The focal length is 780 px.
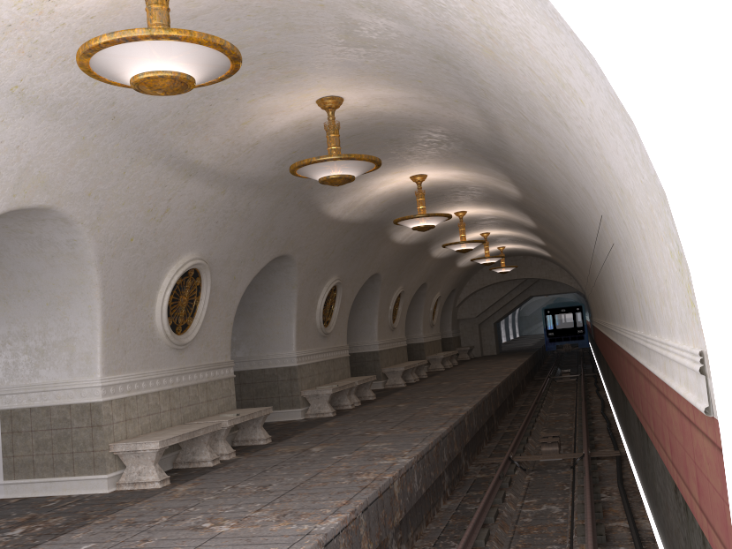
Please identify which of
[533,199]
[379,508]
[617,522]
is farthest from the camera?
[533,199]

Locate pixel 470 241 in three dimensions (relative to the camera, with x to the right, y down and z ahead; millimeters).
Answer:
(2325, -739, 17377)

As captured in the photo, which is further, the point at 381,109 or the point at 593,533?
the point at 381,109

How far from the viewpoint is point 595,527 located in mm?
8516

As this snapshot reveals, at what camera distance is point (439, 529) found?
31.3 ft

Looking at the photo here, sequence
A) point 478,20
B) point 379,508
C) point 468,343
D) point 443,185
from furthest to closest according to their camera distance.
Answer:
point 468,343
point 443,185
point 379,508
point 478,20

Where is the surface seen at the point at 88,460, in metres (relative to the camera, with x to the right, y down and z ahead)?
(-2.99, 2.01, 8.60)

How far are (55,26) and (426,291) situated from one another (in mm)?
20383

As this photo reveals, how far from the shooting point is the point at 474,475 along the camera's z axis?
12701 millimetres

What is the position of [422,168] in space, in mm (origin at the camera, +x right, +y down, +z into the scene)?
(916, -1721, 12631)

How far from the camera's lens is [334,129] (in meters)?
8.50

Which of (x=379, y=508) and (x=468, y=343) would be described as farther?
(x=468, y=343)

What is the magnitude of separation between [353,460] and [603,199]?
466 cm

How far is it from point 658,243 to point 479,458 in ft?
36.4

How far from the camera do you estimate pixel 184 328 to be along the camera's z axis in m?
10.6

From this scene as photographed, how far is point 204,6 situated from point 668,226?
4.13m

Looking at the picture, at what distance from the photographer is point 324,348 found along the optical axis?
16.0 m

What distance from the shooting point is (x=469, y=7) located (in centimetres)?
455

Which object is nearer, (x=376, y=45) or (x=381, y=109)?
(x=376, y=45)

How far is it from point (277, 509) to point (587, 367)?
30.4m

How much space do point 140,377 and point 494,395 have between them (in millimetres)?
9432

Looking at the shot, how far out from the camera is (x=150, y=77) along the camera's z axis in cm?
482

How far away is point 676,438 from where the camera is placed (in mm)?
4540
